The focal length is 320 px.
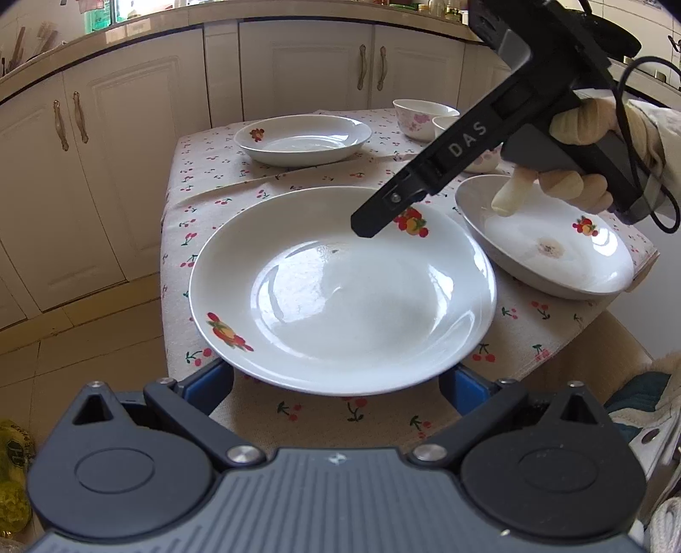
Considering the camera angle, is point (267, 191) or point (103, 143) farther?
point (103, 143)

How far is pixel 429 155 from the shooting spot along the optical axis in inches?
4.84

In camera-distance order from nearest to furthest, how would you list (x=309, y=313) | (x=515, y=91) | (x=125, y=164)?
1. (x=515, y=91)
2. (x=309, y=313)
3. (x=125, y=164)

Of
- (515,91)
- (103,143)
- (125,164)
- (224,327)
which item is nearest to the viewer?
(515,91)

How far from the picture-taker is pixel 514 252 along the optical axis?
0.23m

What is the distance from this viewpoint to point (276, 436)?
0.13 meters

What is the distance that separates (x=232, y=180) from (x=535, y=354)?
0.34 m

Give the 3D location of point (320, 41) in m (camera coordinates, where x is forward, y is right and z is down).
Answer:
(0.652, -0.042, -0.645)

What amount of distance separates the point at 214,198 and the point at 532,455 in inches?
12.78

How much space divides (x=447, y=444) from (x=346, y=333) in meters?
0.11

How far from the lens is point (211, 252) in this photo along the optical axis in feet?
0.60

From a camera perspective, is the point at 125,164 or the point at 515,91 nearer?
the point at 515,91

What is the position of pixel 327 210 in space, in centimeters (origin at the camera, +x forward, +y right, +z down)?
(23.3, -0.7, -5.6)

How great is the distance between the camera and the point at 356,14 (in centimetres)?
59.1

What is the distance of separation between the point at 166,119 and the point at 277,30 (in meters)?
0.36

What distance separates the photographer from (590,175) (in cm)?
12.8

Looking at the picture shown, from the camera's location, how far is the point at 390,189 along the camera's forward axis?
0.14 meters

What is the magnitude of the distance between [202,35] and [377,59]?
1.615ft

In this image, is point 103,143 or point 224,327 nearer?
point 224,327

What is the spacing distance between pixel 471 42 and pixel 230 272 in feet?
3.69

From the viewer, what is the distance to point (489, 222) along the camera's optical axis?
0.26 meters

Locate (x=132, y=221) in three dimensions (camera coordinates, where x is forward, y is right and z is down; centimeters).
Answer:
(74.3, -57.2, -18.0)

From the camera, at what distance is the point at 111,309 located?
2.830 ft
